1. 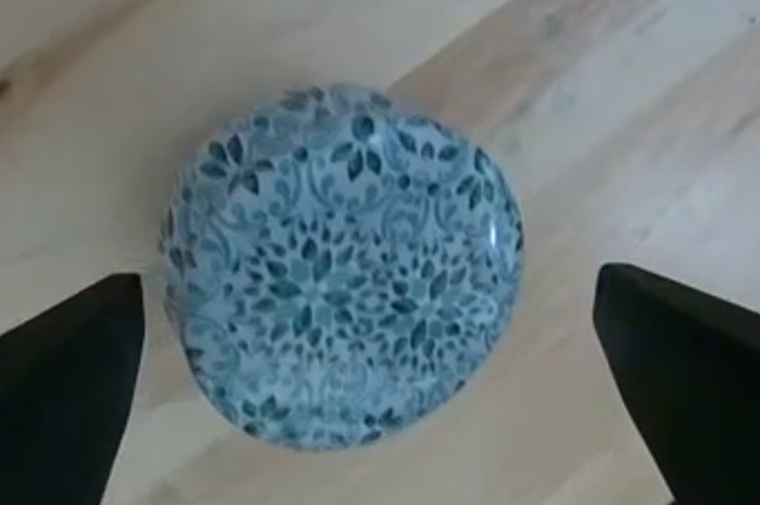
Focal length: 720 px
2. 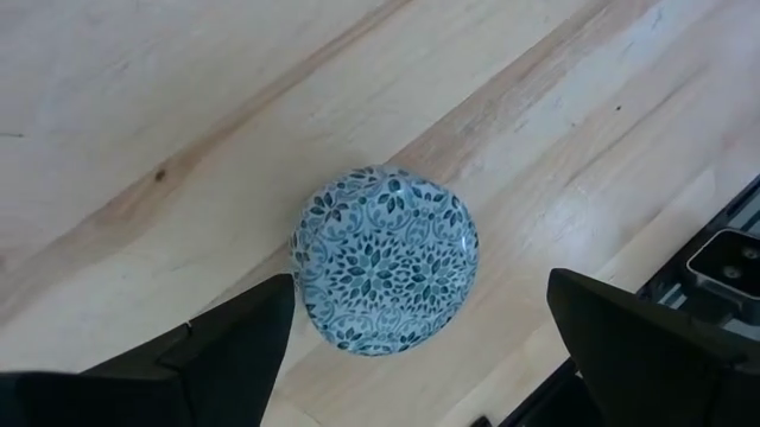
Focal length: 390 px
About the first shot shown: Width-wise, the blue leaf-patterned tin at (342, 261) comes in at 2.4 inches.
